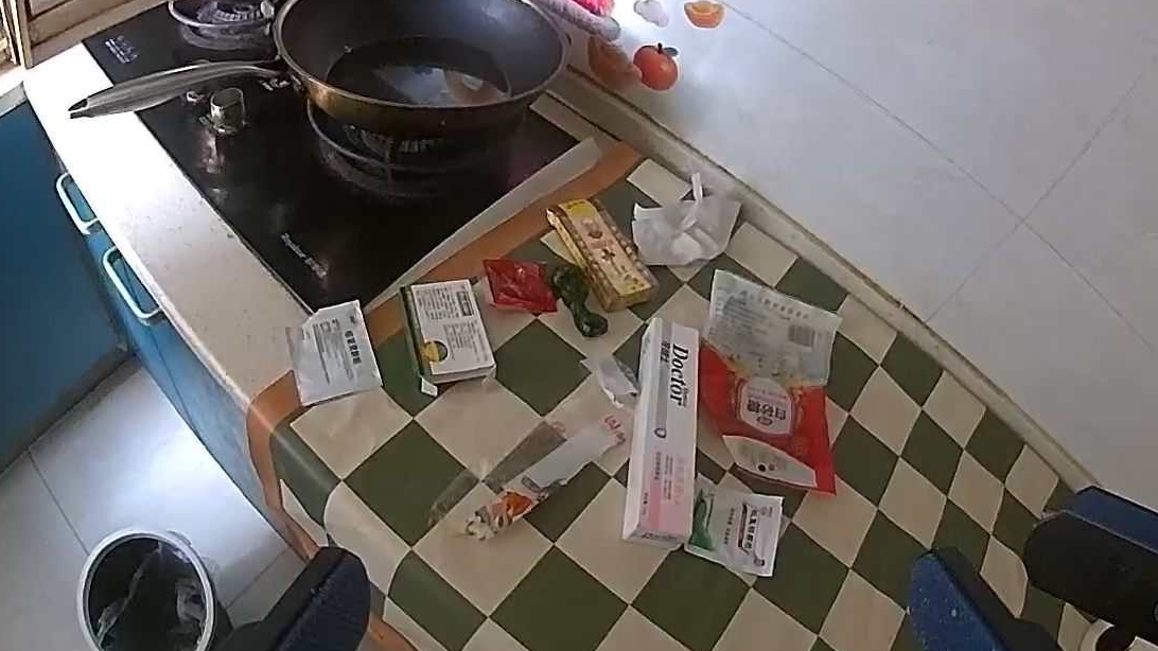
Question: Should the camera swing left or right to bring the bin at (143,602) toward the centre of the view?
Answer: Left

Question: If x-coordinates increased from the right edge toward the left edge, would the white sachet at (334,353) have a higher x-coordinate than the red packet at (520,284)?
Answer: Yes

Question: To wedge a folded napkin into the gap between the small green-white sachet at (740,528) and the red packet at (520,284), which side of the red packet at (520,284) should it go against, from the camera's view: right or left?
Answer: Right

